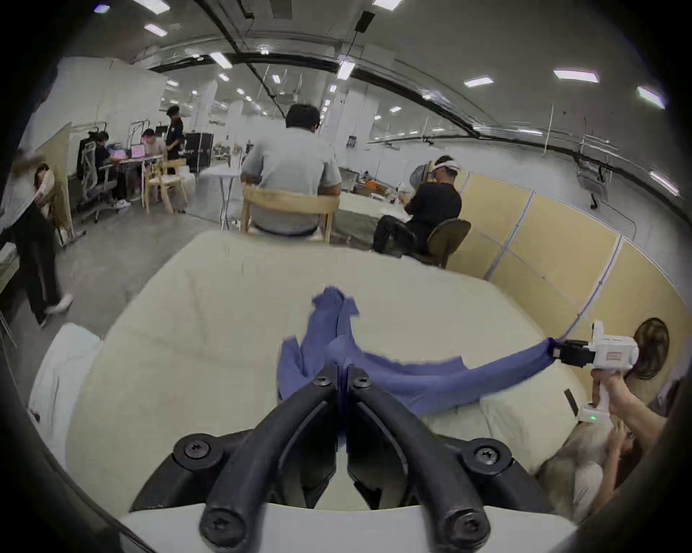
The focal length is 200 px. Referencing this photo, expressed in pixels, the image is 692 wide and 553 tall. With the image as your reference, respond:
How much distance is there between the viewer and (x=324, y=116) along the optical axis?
208.50 inches

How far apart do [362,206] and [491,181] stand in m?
1.55

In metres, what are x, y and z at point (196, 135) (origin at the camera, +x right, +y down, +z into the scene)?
(-4.083, -3.865, 3.684)

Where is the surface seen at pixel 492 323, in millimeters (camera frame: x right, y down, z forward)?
(707, 221, 815)

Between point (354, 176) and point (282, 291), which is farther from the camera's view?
point (354, 176)

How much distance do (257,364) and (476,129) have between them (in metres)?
8.53

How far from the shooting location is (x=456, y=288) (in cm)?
103.5

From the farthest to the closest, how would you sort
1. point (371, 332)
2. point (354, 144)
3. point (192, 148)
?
point (354, 144) > point (192, 148) > point (371, 332)

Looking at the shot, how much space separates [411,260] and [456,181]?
196.2 cm

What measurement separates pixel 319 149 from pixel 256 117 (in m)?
7.10

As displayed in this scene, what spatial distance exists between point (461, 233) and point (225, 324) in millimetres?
1671

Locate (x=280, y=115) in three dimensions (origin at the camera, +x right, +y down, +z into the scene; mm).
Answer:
(-2254, -5565, 5369)

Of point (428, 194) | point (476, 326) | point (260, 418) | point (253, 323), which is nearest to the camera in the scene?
point (260, 418)

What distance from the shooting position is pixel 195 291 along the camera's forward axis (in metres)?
0.50

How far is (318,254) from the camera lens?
0.92m

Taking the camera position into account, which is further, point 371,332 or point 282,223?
point 282,223

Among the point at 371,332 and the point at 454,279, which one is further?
the point at 454,279

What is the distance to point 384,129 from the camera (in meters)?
6.03

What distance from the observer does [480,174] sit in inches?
75.99

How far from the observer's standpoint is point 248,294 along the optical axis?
56.9cm

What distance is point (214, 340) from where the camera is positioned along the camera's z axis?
402 millimetres

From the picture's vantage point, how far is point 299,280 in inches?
27.67

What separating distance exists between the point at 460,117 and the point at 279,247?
24.534 feet
